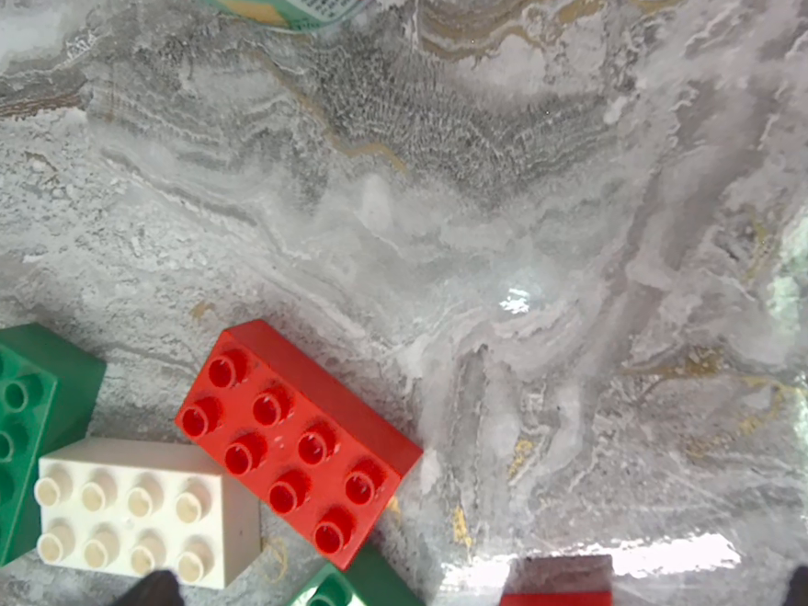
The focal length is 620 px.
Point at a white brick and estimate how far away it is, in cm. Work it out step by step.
Location: (112, 485)
Endpoints: (35, 492), (258, 525)
Apparent size = sqrt((258 - 35)^2 + (525 - 492)^2) = 225 px
Actual size: about 6.7 cm
Depth = focal length * actual size / apparent size = 620 * 6.7 / 225 = 18.5 cm
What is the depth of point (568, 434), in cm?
17.3
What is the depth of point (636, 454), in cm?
16.9
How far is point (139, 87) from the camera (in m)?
0.197
